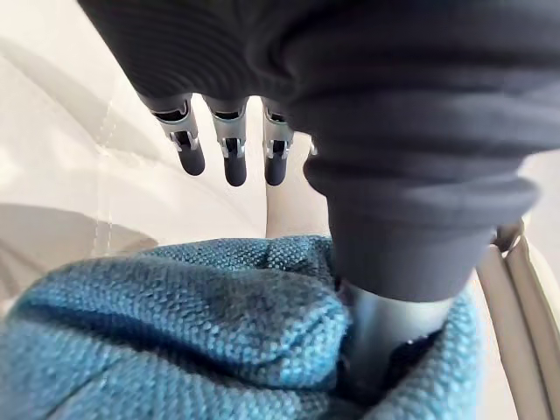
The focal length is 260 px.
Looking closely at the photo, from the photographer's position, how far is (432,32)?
0.044 m

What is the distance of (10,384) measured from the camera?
0.198ft

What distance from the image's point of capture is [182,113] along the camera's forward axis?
116 millimetres

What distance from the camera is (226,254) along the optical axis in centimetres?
8.1

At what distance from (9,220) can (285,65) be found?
12.1 cm

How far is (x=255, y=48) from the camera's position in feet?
0.189

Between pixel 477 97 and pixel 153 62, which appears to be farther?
pixel 153 62

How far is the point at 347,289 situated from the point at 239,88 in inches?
2.50

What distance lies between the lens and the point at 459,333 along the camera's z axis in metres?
0.060

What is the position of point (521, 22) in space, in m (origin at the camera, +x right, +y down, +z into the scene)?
(0.035, -0.029, 0.039)

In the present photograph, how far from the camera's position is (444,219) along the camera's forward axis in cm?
5.3

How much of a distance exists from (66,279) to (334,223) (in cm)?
7.0

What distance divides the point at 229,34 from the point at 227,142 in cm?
10.8

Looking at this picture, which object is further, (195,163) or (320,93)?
(195,163)

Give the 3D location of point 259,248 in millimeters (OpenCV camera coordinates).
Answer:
(-8, 9, 80)

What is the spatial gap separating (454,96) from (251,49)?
4.2cm

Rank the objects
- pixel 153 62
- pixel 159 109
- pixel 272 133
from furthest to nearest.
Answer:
1. pixel 272 133
2. pixel 159 109
3. pixel 153 62

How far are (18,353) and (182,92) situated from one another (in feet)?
0.269

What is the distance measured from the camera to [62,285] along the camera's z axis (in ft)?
0.221

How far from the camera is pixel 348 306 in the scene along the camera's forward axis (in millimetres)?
62

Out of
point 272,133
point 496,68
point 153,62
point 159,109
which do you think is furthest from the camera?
point 272,133

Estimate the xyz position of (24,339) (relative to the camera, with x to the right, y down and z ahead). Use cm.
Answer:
(-6.4, 3.0, 6.4)

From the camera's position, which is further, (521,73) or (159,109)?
(159,109)
